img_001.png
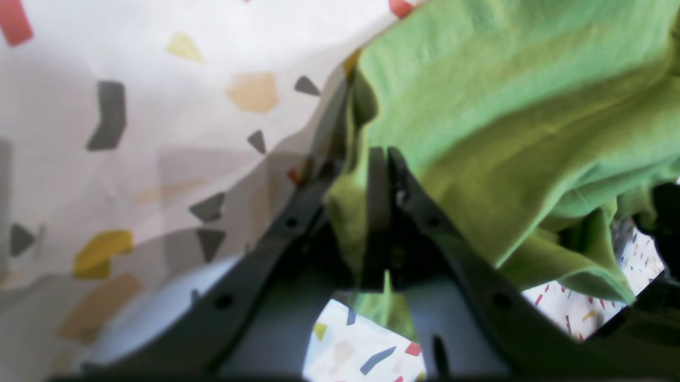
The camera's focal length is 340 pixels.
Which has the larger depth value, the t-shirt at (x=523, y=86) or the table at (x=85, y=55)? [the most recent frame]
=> The t-shirt.
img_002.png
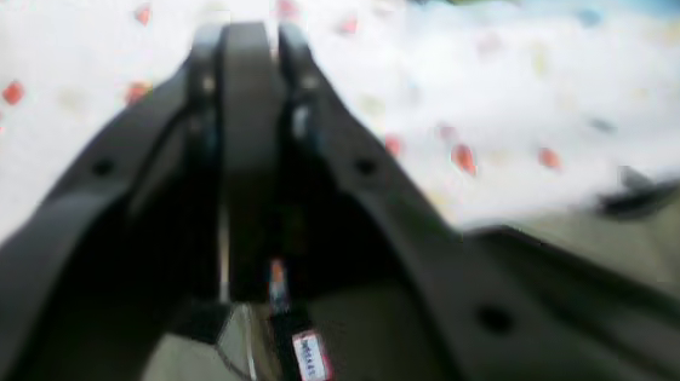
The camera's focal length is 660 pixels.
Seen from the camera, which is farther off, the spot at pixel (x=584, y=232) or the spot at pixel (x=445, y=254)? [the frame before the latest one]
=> The spot at pixel (x=584, y=232).
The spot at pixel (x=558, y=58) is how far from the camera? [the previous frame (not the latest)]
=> 0.147 m.
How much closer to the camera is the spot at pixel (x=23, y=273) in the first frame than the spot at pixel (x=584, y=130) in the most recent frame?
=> 0.169 m.
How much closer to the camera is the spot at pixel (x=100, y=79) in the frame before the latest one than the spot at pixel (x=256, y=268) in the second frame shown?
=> 0.027 m.
